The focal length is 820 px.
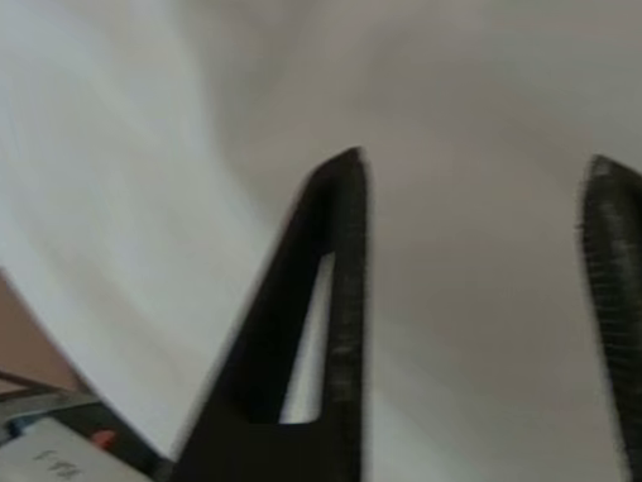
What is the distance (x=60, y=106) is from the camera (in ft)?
0.60

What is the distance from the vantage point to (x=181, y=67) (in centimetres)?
16.0

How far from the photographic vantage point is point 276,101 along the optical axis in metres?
0.16

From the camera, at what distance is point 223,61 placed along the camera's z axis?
0.521 ft

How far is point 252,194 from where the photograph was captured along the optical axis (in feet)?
0.53

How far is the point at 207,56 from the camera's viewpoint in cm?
15.9

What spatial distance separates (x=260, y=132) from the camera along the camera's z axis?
0.528 ft

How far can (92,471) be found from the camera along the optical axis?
625mm
